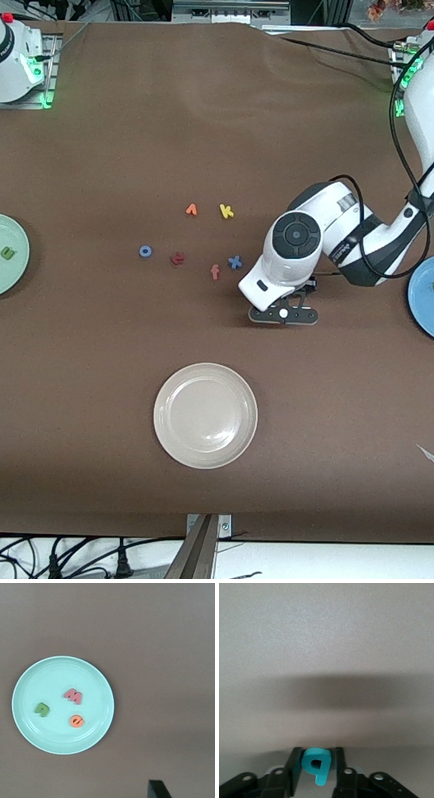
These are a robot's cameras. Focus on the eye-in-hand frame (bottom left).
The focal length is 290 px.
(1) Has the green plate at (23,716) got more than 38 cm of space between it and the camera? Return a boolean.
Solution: True
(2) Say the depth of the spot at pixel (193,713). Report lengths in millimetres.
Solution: About 601 mm from the camera.
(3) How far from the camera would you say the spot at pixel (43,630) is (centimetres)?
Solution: About 55.0 cm.
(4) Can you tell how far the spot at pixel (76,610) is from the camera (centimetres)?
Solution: It's about 54.6 cm away.
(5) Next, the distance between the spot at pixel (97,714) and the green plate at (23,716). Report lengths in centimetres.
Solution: Somewhere around 15.0 cm.
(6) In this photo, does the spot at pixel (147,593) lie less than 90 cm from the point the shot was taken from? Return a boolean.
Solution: True
